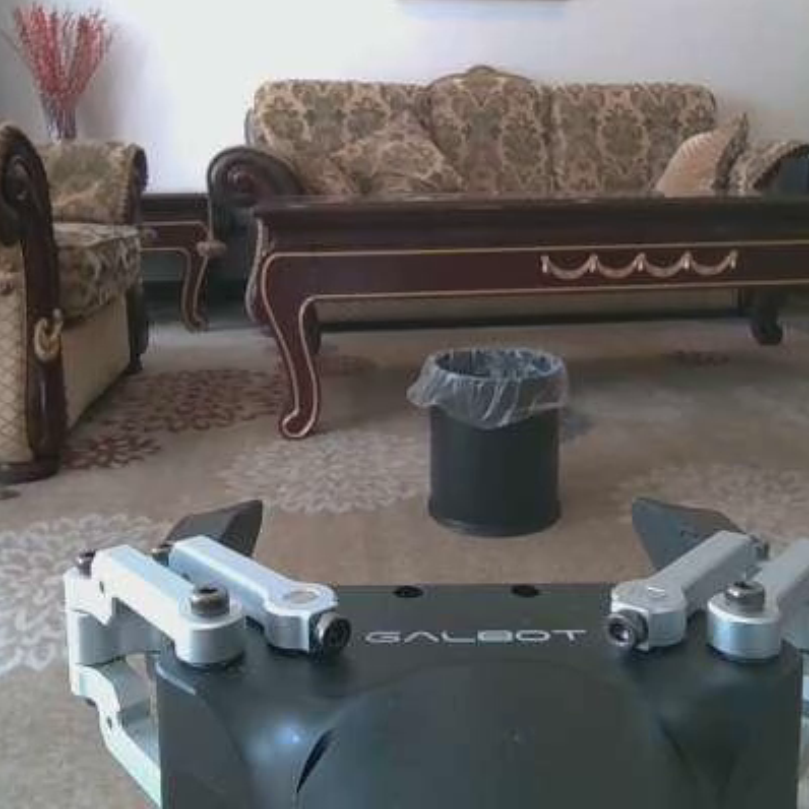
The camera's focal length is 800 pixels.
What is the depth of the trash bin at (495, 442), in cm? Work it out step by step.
Physical span ≈ 20.0 cm
Opposite edges: (431, 442), (557, 442)
Span in the image = 557 − 431 = 126 px
Depth = focal length × physical span ÷ span in the image = 800 × 20.0 ÷ 126 = 127.0 cm
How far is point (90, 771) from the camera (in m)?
0.771
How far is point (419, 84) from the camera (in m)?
3.656
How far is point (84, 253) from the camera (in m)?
1.661
